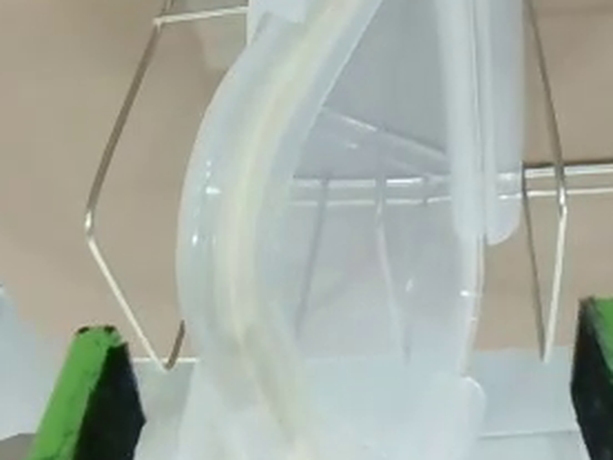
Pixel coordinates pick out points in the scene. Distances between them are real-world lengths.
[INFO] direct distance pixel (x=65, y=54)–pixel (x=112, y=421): 19 cm
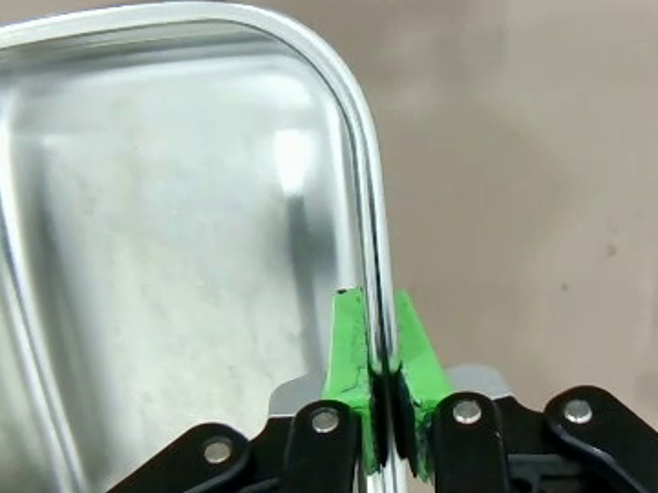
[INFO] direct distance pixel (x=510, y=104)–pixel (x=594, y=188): 5 cm
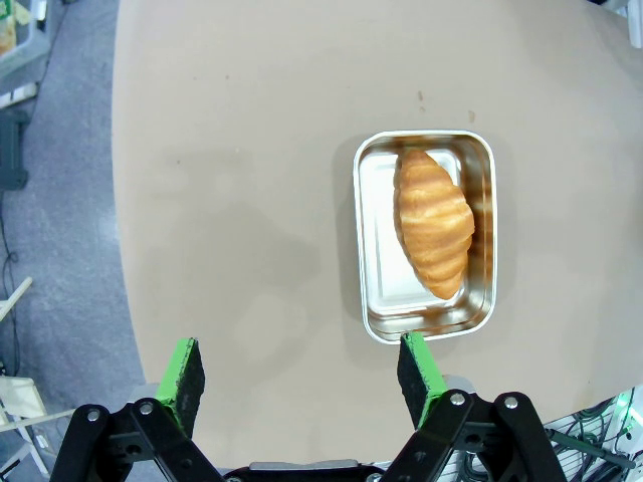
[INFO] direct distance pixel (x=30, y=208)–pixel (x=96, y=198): 38 cm
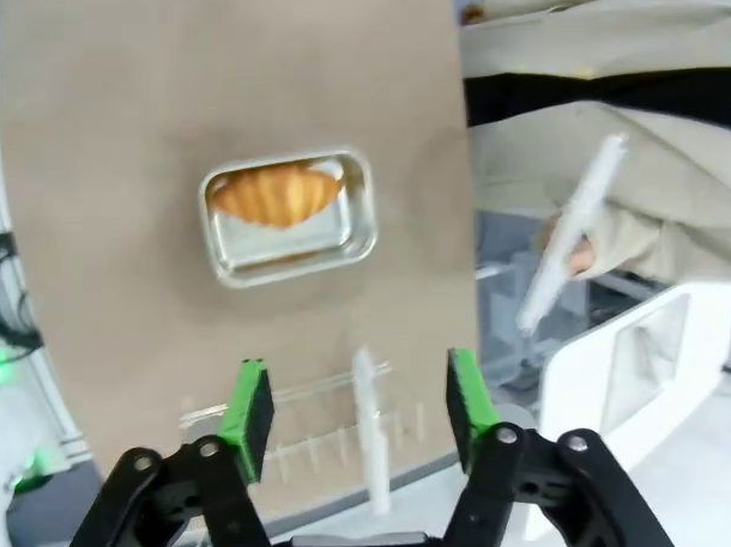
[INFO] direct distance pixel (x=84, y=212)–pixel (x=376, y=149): 36 cm
